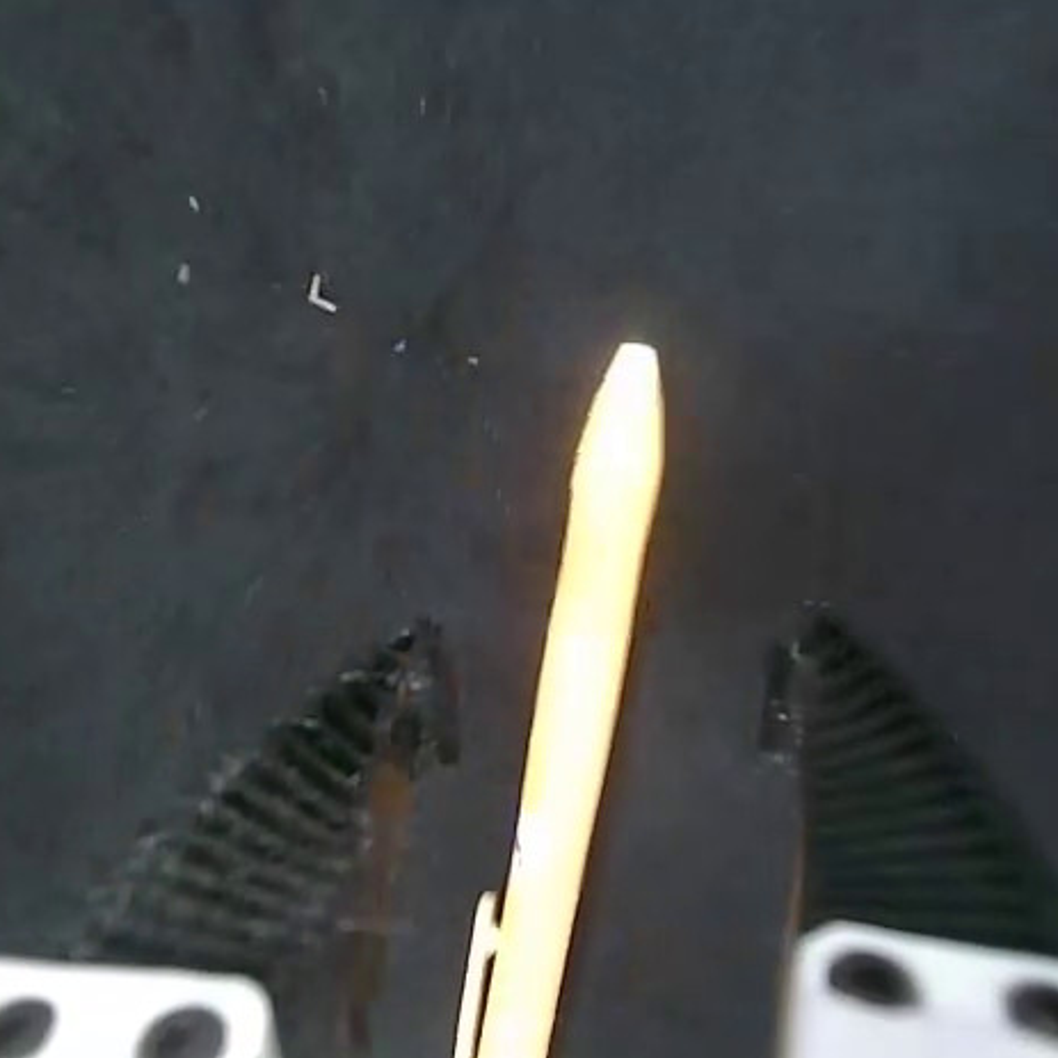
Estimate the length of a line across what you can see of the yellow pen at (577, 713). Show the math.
True size ≈ 1.1 cm
Endpoints: (536, 705), (614, 721)
Size in pixels = √((614 − 536)² + (721 − 705)²) = 80 px
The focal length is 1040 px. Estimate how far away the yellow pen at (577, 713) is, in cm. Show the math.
Depth = focal length × true size / size in pixels = 1040 × 1.1 / 80 = 14.3 cm
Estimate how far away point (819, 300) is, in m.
0.136
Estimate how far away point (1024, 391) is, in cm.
14.1
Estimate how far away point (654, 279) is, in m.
0.134
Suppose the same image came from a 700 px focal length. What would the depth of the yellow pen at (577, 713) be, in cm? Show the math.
Depth = focal length × true size / size in pixels = 700 × 1.1 / 80 = 9.6 cm
